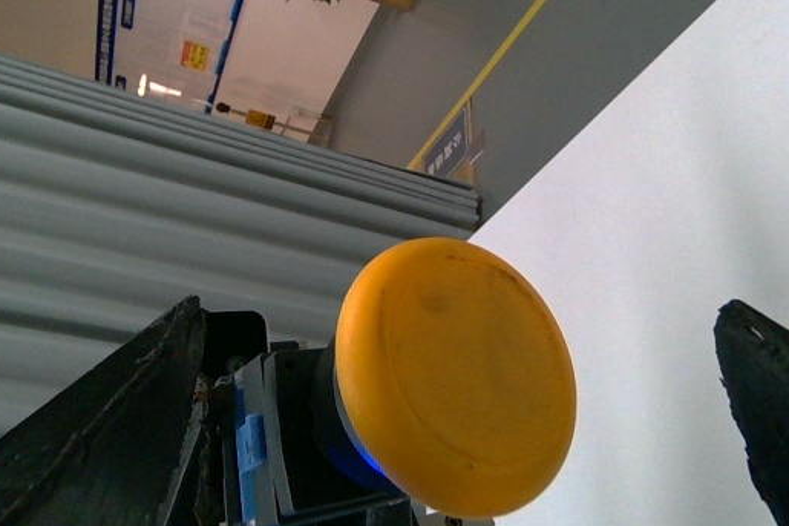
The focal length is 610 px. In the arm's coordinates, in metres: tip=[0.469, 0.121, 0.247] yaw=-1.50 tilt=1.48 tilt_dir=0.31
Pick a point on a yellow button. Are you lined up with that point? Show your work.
Yellow button: pixel (457, 376)
Where the gripper would land if lowered vertically: right of the image
Gap right in the image: about 0.015 m (as if seen from straight overhead; perspective puts the point's pixel left of the landing spot)
Gap up in the image: about -0.020 m
Image right, in the arm's axes = (cos(yaw), sin(yaw)) = (cos(-1.50), sin(-1.50)) = (0.071, -0.997)
Image up, in the arm's axes = (-sin(yaw), cos(yaw)) = (0.997, 0.071)
Move = gap right * image right + gap up * image up = 0.015 * (0.071, -0.997) + (-0.020) * (0.997, 0.071) = (-0.019, -0.016) m
Goal = tip + move = (0.469, 0.121) + (-0.019, -0.016) = (0.450, 0.105) m
Length of the move = sqrt((-0.019)^2 + (-0.016)^2) = 0.025 m
Lined up (within 0.02 m)? 0.025 >= 0.02, so no
